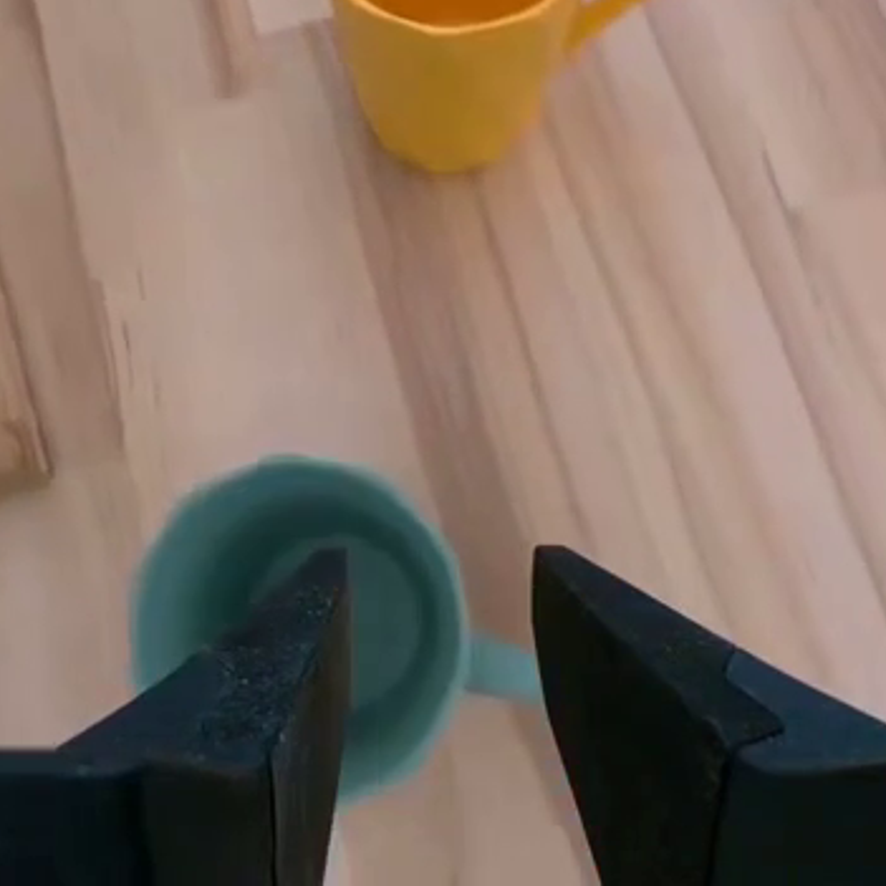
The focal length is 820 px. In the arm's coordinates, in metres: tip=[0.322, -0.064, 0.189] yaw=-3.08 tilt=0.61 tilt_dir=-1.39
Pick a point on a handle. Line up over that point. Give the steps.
Handle: at (506, 675)
Where the gripper would land: (446, 609)
Error right in the picture ≈ 0.015 m
Error up in the picture ≈ -0.017 m
Picture right, in the arm's axes = (cos(yaw), sin(yaw)) = (cos(-3.08), sin(-3.08)) = (-0.998, -0.062)
Picture up, in the arm's axes = (-sin(yaw), cos(yaw)) = (0.062, -0.998)
Move = error right · picture right + error up · picture up = 0.015 · (-0.998, -0.062) + (-0.017) · (0.062, -0.998) = (-0.016, 0.016) m
Target = tip + move = (0.322, -0.064) + (-0.016, 0.016) = (0.306, -0.048) m
Distance to move = √((-0.016)² + 0.016²) = 0.023 m
Already lined up (within 0.02 m)? 0.023 ≥ 0.02, so no
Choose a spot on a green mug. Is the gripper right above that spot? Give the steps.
Green mug: at (296, 506)
Where the gripper would land: (446, 609)
Error right in the picture ≈ -0.046 m
Error up in the picture ≈ 0.033 m
Picture right, in the arm's axes = (cos(yaw), sin(yaw)) = (cos(-3.08), sin(-3.08)) = (-0.998, -0.062)
Picture up, in the arm's axes = (-sin(yaw), cos(yaw)) = (0.062, -0.998)
Move = error right · picture right + error up · picture up = -0.046 · (-0.998, -0.062) + 0.033 · (0.062, -0.998) = (0.048, -0.030) m
Target = tip + move = (0.322, -0.064) + (0.048, -0.030) = (0.370, -0.094) m
Distance to move = √(0.048² + (-0.030)²) = 0.057 m
Lined up (within 0.02 m)? 0.057 ≥ 0.02, so no
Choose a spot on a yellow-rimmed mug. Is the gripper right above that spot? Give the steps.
Yellow-rimmed mug: at (460, 41)
Where the gripper would land: (446, 609)
Error right in the picture ≈ 0.007 m
Error up in the picture ≈ 0.166 m
Picture right, in the arm's axes = (cos(yaw), sin(yaw)) = (cos(-3.08), sin(-3.08)) = (-0.998, -0.062)
Picture up, in the arm's axes = (-sin(yaw), cos(yaw)) = (0.062, -0.998)
Move = error right · picture right + error up · picture up = 0.007 · (-0.998, -0.062) + 0.166 · (0.062, -0.998) = (0.003, -0.166) m
Target = tip + move = (0.322, -0.064) + (0.003, -0.166) = (0.325, -0.230) m
Distance to move = √(0.003² + (-0.166)²) = 0.166 m
Lined up (within 0.02 m)? 0.166 ≥ 0.02, so no
